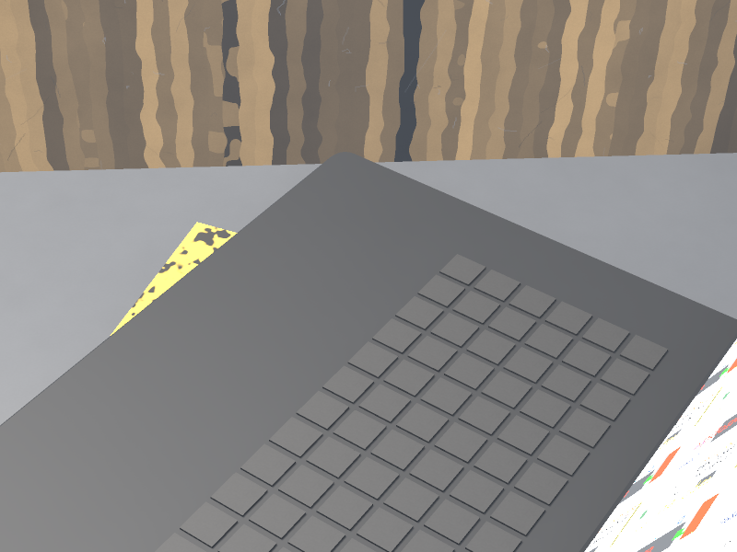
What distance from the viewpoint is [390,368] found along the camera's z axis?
2.033ft

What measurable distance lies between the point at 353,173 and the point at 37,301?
17.3cm

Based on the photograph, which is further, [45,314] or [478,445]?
[45,314]

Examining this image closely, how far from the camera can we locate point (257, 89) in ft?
2.66

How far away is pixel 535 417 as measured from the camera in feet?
1.97

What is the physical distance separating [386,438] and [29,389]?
16.0 cm

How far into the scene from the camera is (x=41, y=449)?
576 mm

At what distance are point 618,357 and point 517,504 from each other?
0.10 m

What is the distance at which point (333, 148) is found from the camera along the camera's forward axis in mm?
843

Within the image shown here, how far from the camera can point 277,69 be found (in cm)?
80.4

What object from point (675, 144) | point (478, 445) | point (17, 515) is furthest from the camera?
point (675, 144)

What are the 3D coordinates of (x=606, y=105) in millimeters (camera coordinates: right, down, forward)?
(142, -102, 842)

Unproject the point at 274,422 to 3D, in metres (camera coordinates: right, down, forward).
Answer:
(-0.039, 0.062, 0.593)

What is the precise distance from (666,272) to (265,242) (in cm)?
19.7

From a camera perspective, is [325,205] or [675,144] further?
[675,144]

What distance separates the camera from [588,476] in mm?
577

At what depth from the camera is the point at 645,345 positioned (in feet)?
2.08

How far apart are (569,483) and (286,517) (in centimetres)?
11.6

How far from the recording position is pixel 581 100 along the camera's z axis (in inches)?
32.99

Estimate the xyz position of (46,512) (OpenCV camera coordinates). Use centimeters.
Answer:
(-12.6, 9.3, 55.2)

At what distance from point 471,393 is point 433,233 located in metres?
0.11

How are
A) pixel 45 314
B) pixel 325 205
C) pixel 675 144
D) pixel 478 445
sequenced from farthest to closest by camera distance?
pixel 675 144
pixel 325 205
pixel 45 314
pixel 478 445

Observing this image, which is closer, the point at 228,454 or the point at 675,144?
the point at 228,454
